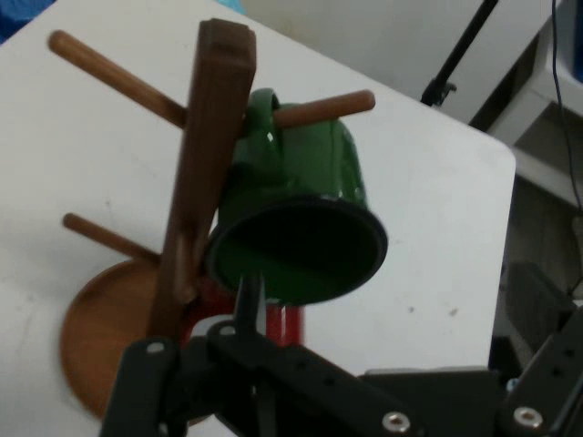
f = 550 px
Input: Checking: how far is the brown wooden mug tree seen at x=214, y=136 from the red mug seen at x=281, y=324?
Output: approximately 13.6 centimetres
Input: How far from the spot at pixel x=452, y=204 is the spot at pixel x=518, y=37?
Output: approximately 62.1 centimetres
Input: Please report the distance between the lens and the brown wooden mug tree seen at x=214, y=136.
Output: approximately 24.3 centimetres
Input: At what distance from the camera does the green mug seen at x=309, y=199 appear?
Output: approximately 23.7 centimetres
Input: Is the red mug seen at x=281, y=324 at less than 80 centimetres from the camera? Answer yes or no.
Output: yes
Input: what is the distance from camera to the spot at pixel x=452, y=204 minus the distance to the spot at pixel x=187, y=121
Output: approximately 40.3 centimetres
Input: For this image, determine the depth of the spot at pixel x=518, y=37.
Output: approximately 109.3 centimetres
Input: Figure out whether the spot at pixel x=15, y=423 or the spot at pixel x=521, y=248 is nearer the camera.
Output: the spot at pixel x=15, y=423
